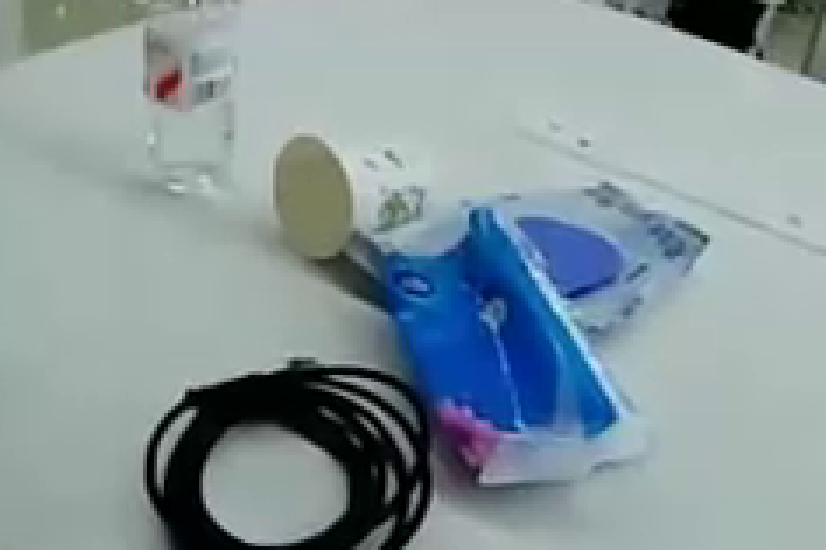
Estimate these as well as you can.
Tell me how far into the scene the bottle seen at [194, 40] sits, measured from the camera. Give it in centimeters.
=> 41.5 cm.
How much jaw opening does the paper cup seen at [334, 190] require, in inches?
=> 2.1 in.
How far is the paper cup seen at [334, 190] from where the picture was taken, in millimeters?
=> 404 mm.
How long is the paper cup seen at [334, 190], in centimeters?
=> 9.2 cm.
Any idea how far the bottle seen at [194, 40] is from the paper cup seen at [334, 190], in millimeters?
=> 131 mm.
